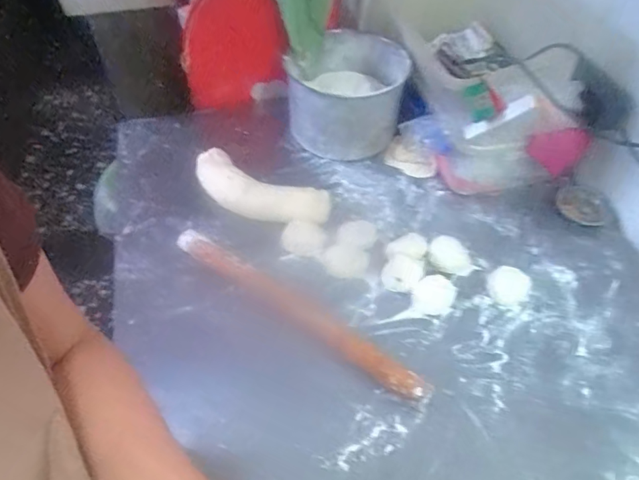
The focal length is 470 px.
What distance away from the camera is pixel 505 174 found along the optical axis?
0.741 metres

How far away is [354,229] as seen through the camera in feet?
2.434

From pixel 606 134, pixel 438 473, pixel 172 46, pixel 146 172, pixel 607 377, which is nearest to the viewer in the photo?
pixel 438 473

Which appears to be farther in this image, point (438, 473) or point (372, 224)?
point (372, 224)

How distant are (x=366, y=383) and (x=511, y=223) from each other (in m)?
0.360

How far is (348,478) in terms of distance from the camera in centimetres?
52.7

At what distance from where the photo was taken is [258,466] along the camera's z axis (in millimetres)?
528

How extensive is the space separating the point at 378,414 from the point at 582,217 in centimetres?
45.6

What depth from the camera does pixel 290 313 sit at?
0.661m

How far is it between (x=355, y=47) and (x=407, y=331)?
524 mm

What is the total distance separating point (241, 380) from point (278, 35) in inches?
24.39

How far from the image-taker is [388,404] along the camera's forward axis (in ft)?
1.891

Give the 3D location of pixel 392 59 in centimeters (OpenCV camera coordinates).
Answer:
(12.7, -31.6, 82.1)

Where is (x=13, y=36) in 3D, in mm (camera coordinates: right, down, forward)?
(-920, -611, 1411)

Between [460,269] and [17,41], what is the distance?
1482 millimetres

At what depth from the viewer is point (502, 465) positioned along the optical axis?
528mm

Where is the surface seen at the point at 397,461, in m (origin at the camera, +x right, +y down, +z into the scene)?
(0.089, 0.252, 0.534)

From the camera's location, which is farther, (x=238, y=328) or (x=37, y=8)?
(x=37, y=8)

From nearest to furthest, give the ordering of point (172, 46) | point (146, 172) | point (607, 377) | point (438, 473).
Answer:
point (438, 473) < point (607, 377) < point (146, 172) < point (172, 46)

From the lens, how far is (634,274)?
27.16 inches

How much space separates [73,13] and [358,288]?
124.9 cm

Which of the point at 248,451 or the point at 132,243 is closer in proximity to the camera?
the point at 248,451

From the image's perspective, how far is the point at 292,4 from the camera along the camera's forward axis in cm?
82.6
